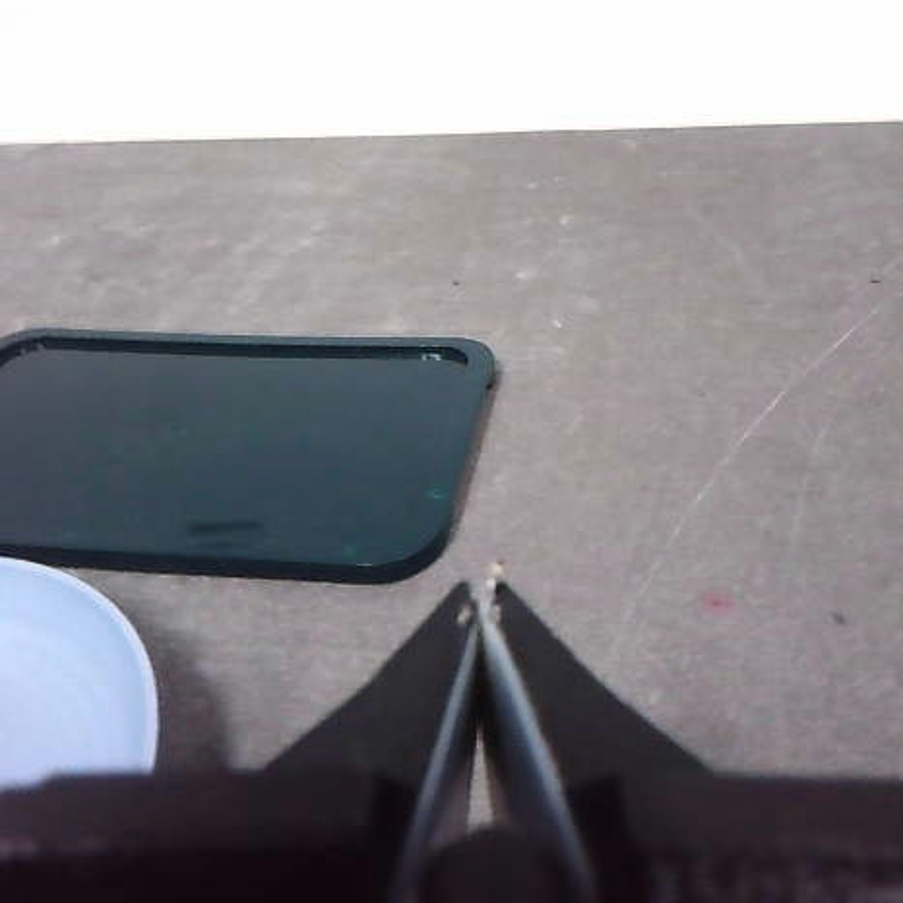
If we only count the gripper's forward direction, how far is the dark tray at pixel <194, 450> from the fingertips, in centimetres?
23.6cm
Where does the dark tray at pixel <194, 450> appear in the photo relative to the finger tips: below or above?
Above
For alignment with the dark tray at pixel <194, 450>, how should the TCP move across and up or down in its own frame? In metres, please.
Left by 0.120m and down by 0.067m
